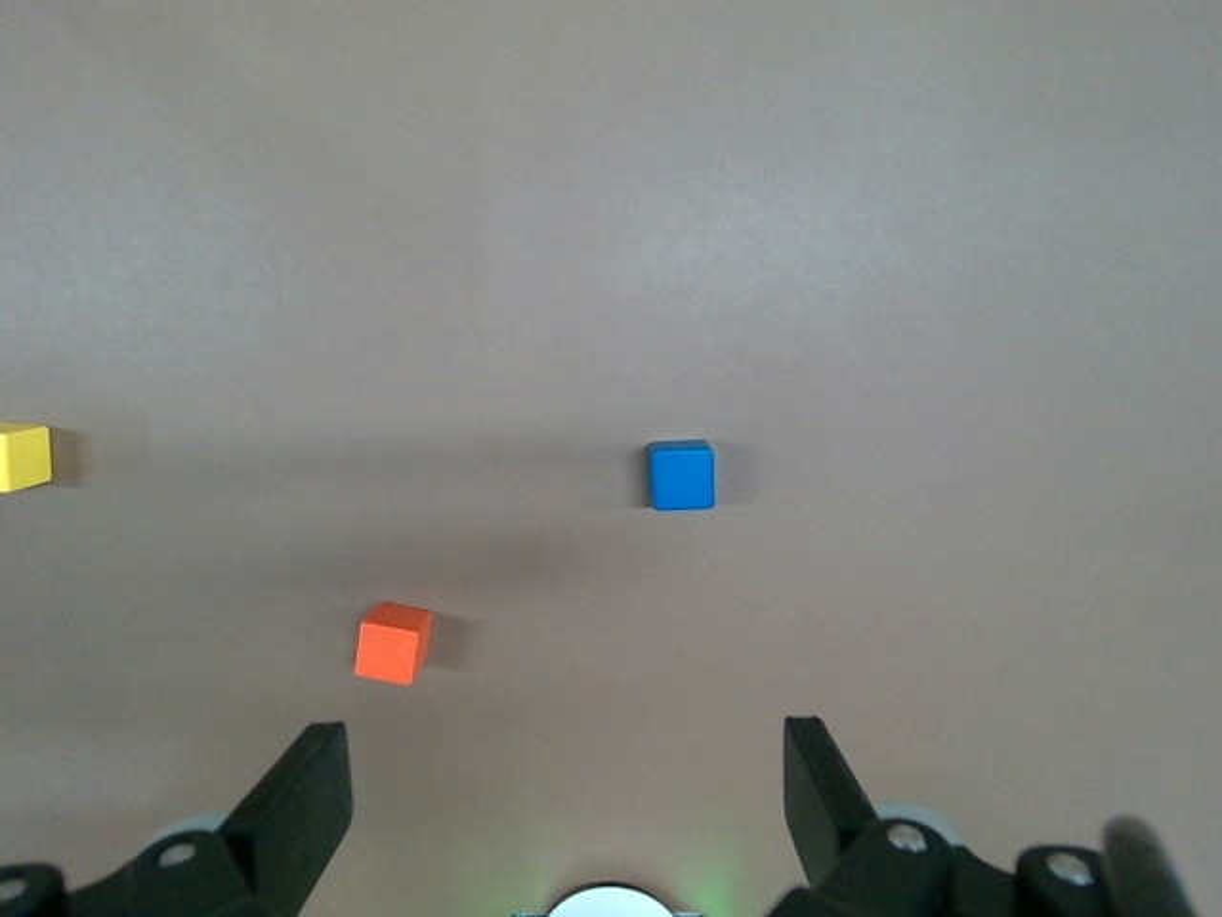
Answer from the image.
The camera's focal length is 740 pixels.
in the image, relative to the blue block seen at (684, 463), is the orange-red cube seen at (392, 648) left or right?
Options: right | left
left
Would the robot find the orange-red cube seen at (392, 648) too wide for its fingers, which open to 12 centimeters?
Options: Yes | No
No
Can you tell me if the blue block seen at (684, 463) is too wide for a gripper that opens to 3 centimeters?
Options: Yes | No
Yes
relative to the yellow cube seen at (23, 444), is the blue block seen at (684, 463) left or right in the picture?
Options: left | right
right
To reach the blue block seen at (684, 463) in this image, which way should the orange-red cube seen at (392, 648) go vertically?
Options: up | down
up
